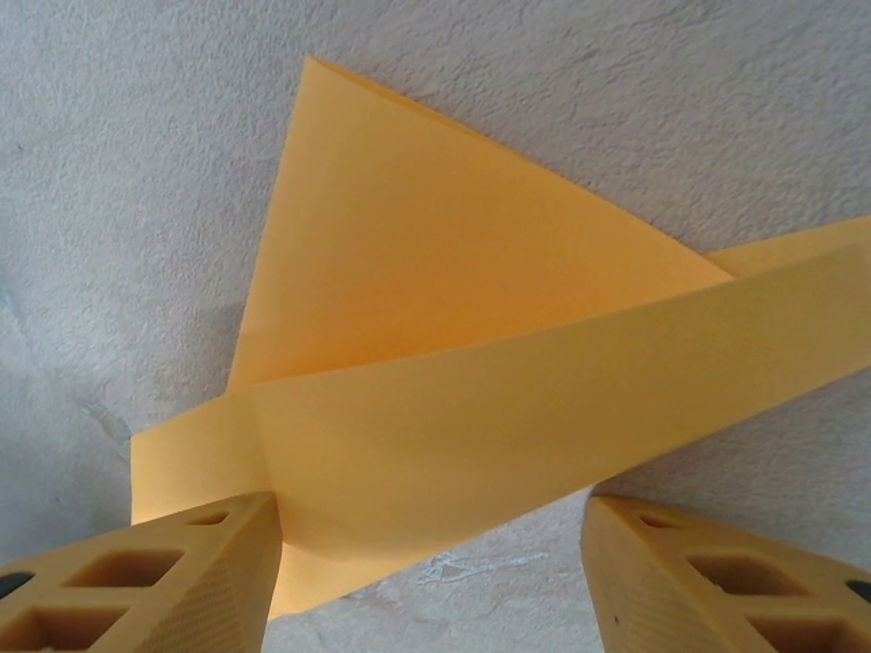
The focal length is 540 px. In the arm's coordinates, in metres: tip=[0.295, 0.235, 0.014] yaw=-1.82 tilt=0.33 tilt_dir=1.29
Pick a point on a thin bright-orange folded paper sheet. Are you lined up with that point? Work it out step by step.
Thin bright-orange folded paper sheet: pixel (449, 272)
Where the gripper would land: (436, 516)
Offset right in the picture ≈ 0.002 m
Offset up in the picture ≈ 0.045 m
Picture right, in the arm's axes = (cos(yaw), sin(yaw)) = (cos(-1.82), sin(-1.82)) = (-0.247, -0.969)
Picture up, in the arm's axes = (-sin(yaw), cos(yaw)) = (0.969, -0.247)
Move = offset right * picture right + offset up * picture up = 0.002 * (-0.247, -0.969) + 0.045 * (0.969, -0.247) = (0.043, -0.013) m
Goal = tip + move = (0.295, 0.235) + (0.043, -0.013) = (0.338, 0.222) m
Distance to move = sqrt(0.043^2 + (-0.013)^2) = 0.045 m
Lined up (within 0.02 m)? 0.045 >= 0.02, so no
